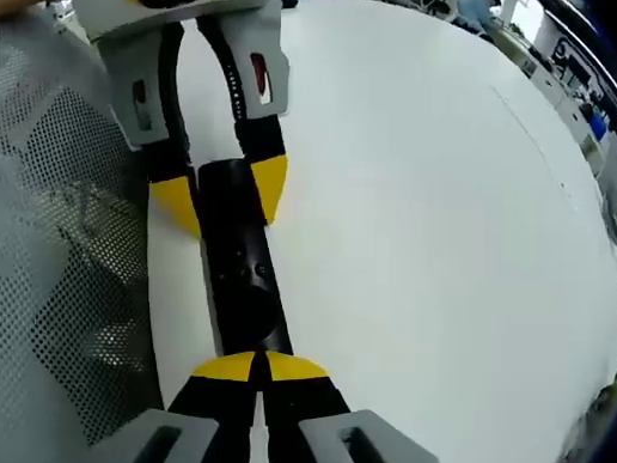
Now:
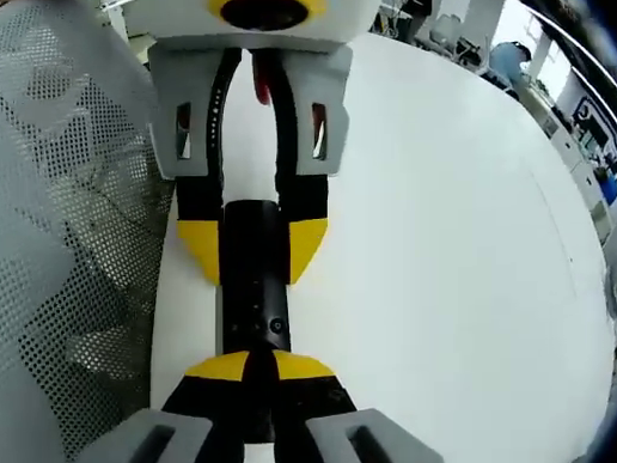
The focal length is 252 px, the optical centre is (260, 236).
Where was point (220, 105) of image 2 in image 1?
[171, 75]
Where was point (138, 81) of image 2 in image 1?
[99, 74]
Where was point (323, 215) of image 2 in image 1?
[281, 152]
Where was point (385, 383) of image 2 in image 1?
[383, 318]
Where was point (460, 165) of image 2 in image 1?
[431, 103]
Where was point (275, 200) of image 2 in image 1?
[241, 155]
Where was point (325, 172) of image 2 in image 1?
[275, 113]
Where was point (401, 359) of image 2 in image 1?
[395, 292]
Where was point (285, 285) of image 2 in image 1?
[262, 227]
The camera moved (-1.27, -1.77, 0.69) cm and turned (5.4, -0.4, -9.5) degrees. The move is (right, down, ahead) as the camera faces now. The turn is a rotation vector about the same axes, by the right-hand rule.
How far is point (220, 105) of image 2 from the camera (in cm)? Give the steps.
Match in image 1: (171, 75)
Lens distortion: too large to triangulate
Depth by eye ≈ 10.7 cm
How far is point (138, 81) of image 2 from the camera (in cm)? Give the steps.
Match in image 1: (99, 74)
Lens distortion: too large to triangulate
Depth by eye ≈ 18.4 cm
